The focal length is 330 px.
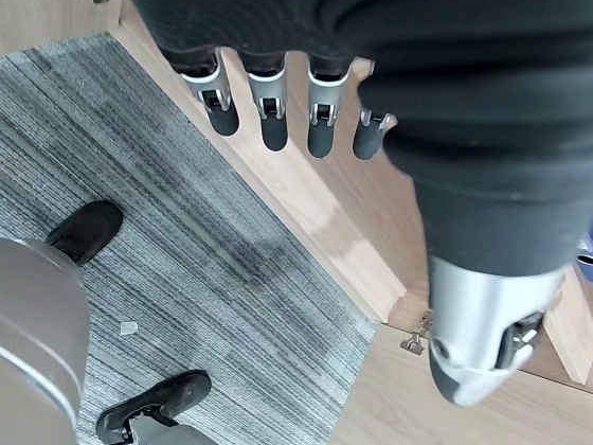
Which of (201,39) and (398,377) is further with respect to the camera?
(398,377)

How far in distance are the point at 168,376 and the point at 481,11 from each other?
66.7 cm

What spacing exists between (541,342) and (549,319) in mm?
181

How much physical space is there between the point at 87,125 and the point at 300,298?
50.5cm

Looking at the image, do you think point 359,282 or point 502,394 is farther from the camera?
point 359,282

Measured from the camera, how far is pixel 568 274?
428 mm

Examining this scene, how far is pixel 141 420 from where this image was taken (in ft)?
1.656

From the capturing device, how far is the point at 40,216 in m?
0.490

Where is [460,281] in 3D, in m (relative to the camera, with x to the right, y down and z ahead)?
(0.033, 0.012, 0.066)

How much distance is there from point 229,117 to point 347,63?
6.1 cm

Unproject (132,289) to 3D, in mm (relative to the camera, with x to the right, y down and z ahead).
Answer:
(-275, 114, 554)

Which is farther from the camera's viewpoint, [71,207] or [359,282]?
[359,282]

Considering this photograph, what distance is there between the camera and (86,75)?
1.713 ft

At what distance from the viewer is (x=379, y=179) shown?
75.2 centimetres

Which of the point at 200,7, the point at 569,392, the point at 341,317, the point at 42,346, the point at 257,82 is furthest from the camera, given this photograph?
the point at 341,317

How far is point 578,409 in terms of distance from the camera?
46.9 centimetres

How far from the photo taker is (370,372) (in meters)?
0.744

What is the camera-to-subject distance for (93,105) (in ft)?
1.730

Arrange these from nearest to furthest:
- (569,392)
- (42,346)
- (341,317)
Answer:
(42,346), (569,392), (341,317)

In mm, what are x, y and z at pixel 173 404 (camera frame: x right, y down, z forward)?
(-211, 311, 556)

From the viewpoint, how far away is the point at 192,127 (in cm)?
60.4

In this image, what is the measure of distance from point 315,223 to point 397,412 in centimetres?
41.3

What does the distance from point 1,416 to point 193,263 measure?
1.470 feet
